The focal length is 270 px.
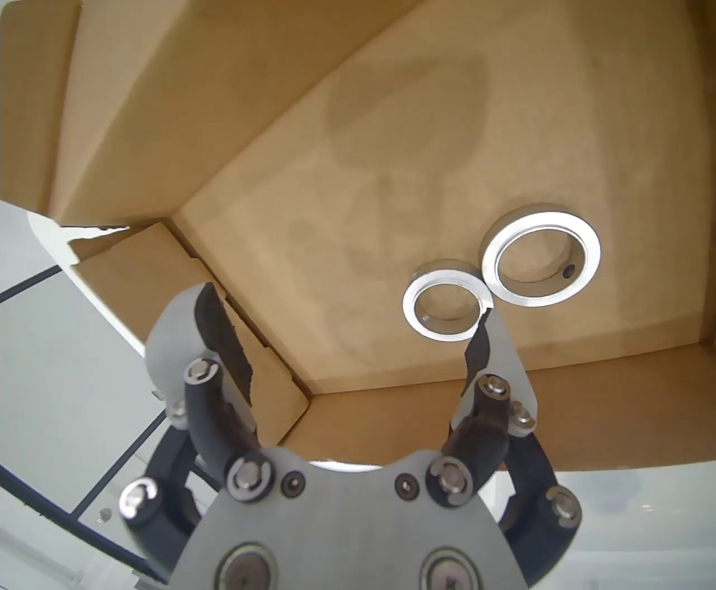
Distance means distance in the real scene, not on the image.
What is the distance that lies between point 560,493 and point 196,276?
0.761 ft

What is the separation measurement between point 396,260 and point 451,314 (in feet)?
0.160

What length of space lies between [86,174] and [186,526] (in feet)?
0.500

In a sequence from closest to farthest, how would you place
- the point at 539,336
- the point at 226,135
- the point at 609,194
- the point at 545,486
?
the point at 545,486 → the point at 609,194 → the point at 226,135 → the point at 539,336

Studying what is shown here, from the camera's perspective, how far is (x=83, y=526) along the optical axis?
0.415 meters

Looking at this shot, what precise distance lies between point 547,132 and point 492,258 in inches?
2.20

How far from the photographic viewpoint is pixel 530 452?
0.238 feet

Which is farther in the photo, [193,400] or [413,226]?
[413,226]

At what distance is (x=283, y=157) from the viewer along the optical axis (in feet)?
0.477

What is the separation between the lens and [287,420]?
0.244m

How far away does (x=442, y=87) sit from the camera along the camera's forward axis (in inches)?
4.23

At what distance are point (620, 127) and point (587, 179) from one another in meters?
0.021

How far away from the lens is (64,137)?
0.136 metres

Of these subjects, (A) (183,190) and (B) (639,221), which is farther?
(A) (183,190)

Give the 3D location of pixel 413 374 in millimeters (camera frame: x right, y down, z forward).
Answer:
(50, 59, 206)

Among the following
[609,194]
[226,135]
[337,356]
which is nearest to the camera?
[609,194]

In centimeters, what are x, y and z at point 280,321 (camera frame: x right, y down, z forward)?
(-5.7, 1.9, 22.3)

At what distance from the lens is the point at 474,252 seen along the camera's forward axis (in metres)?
0.142

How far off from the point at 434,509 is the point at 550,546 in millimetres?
32

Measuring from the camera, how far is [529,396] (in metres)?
0.082

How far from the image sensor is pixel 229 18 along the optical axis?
75 millimetres

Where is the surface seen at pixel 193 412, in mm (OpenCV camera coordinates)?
(-42, 31, 71)

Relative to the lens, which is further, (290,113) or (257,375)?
(257,375)
